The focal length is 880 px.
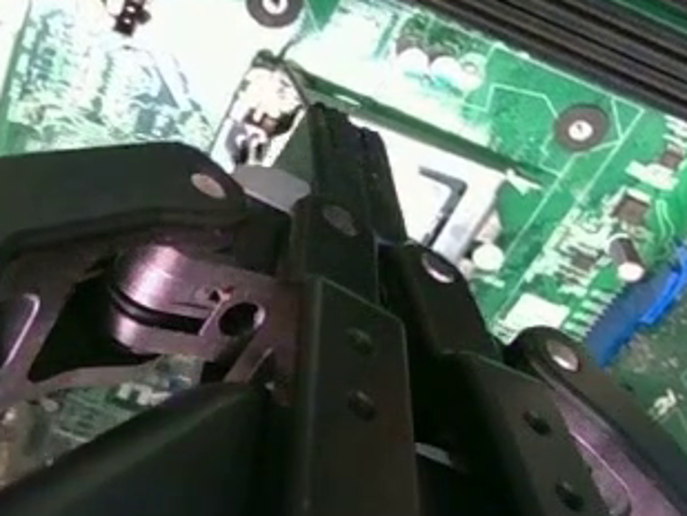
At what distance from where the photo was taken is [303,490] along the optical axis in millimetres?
72

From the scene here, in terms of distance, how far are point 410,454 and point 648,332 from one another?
0.149m

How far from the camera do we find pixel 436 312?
0.391 ft

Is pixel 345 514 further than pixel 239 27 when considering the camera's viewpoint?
No

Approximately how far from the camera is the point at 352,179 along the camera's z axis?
142 millimetres

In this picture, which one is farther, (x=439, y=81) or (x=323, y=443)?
(x=439, y=81)

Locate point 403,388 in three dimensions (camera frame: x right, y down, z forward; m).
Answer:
(0.006, 0.014, 0.094)

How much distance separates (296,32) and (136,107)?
4.1 centimetres

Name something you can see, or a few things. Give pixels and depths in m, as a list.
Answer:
- green motherboard (539,98): 0.199 m

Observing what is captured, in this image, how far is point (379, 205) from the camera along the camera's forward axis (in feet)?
0.464

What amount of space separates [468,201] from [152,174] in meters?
0.113

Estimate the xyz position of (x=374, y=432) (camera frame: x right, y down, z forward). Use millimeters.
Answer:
(3, 16, 84)

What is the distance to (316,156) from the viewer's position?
0.469 feet

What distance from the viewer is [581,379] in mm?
121

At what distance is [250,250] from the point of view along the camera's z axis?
11.9cm

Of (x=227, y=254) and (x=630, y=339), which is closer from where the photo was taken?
(x=227, y=254)

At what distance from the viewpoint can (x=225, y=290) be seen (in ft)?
0.380
